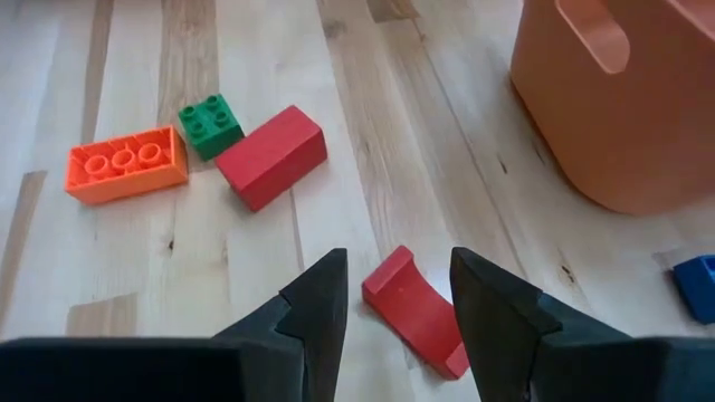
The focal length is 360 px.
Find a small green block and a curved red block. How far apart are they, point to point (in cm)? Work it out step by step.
Small green block: pixel (209, 124), depth ≈ 23.4 cm
Curved red block: pixel (416, 310), depth ≈ 18.9 cm
Difference in the image plane ≈ 16.7 cm
Depth difference = 23.4 - 18.9 = 4.5 cm
Straight-line distance = √(difference in the image plane² + depth difference²) = √(16.7² + 4.5²) = 17.3 cm
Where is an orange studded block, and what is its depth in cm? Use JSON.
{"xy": [125, 164], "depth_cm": 21.6}
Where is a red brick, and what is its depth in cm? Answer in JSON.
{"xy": [273, 156], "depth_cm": 20.9}
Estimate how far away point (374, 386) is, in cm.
17.9
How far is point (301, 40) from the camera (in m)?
0.29
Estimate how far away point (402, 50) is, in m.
0.29
